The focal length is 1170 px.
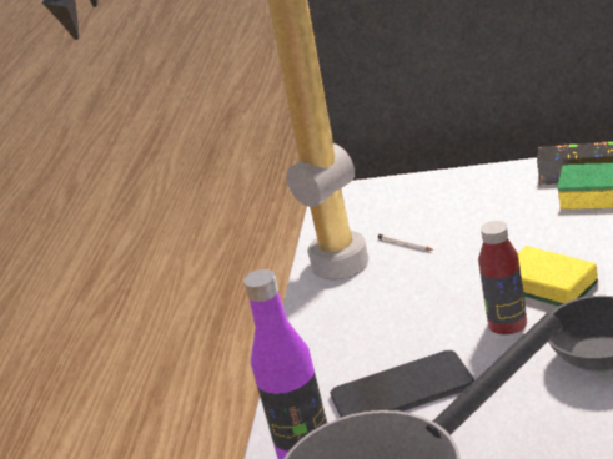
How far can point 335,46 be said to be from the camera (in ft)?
5.736

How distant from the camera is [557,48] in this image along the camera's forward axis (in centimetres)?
170.6

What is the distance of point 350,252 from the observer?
1509mm

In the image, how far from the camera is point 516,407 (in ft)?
4.043

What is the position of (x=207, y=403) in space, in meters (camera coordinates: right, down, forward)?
(-0.210, 0.370, 2.490)

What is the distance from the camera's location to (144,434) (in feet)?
8.009

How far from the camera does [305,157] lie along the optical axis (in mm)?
1454

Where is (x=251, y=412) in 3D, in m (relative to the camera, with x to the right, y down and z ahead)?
(-0.114, 0.380, 2.432)

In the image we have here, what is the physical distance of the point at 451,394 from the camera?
4.163 feet

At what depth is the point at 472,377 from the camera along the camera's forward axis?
1278mm
